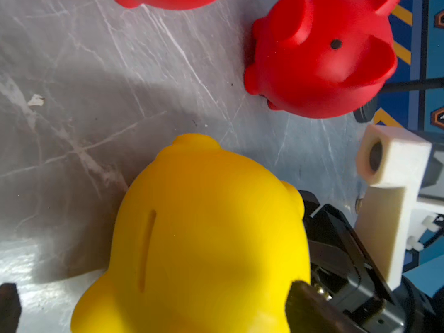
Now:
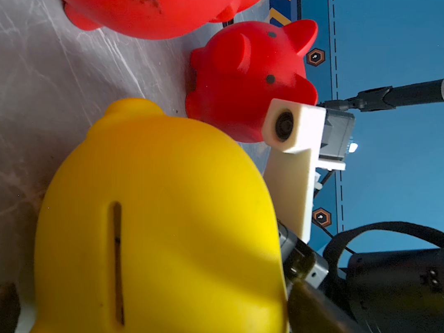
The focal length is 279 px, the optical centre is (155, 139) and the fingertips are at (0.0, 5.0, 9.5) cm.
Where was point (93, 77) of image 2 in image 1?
[137, 50]
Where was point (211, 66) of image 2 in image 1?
[269, 36]
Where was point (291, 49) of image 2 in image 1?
[368, 7]
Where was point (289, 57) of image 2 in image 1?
[365, 18]
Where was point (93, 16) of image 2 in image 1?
out of view
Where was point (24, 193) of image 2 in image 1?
[72, 146]
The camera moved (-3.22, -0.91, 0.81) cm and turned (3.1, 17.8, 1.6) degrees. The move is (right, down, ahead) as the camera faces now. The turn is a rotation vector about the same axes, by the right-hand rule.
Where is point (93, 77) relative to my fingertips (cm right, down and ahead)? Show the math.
Match in image 1: (137, 50)
Lens distortion: small
Corrected for the turn = (137, 50) rotated by (-3.1, -17.8, -1.6) degrees = (44, 62)
Parallax in x = 44 - 93 = -49 px
Pixels from centre = 44 - 155 = -111 px
Depth = (focal length * move right - pixels from centre * move ahead) / parallax = (279 * (-3.22) - (-111) * 0.81) / (-49) = (-898.38 - (-89.91)) / (-49) = -808.47 / (-49) = 16.5 cm
Right of the camera ≈ -3.7 cm
Down from the camera ≈ -3.5 cm
From the fingertips = (right, down, depth) - fingertips = (-3.7, -3.5, 16.5) - (0.0, 5.0, 9.5) = (-3.7, -8.5, 7.0) cm
Would the fingertips close on that exact spot? no
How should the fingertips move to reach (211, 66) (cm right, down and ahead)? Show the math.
Match in image 1: (269, 36)
Lens distortion: small
Corrected for the turn = (269, 36) rotated by (-3.1, -17.8, -1.6) degrees = (173, 58)
Parallax in x = 173 - 211 = -38 px
Pixels from centre = 173 - 155 = 18 px
Depth = (focal length * move right - pixels from centre * move ahead) / parallax = (279 * (-3.22) - 18 * 0.81) / (-38) = (-898.38 - 14.58) / (-38) = -912.96 / (-38) = 24.0 cm
Right of the camera ≈ 4.8 cm
Down from the camera ≈ -5.9 cm
From the fingertips = (right, down, depth) - fingertips = (4.8, -5.9, 24.0) - (0.0, 5.0, 9.5) = (4.8, -10.9, 14.5) cm
Would the fingertips close on that exact spot? no
